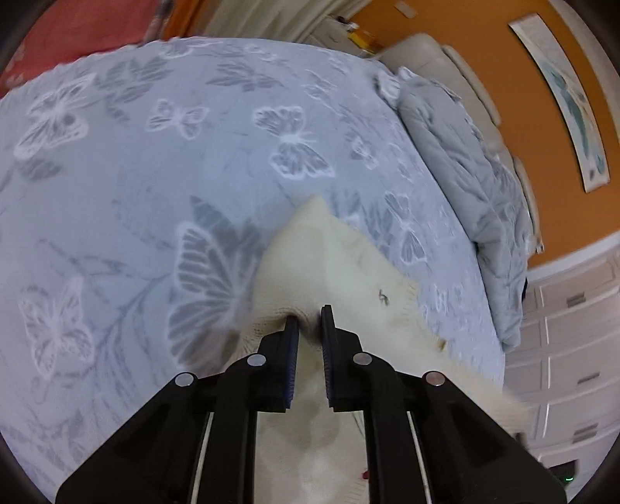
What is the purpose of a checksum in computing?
A checksum is used to detect whether data has been altered or corrupted during storage or transmission.

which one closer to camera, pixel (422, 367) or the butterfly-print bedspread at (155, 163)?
butterfly-print bedspread at (155, 163)

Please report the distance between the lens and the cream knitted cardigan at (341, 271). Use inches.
9.6

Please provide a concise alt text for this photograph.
A black two-fingered gripper holds a cream garment above a surface covered in butterfly-patterned fabric.

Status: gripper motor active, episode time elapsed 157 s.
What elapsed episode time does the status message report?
The status message reports an elapsed episode time of 157 s.

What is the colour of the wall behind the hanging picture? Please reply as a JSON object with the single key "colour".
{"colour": "orange"}

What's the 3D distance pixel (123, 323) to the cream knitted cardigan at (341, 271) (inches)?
8.0

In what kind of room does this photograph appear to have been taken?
The photograph appears to have been taken in a bedroom.

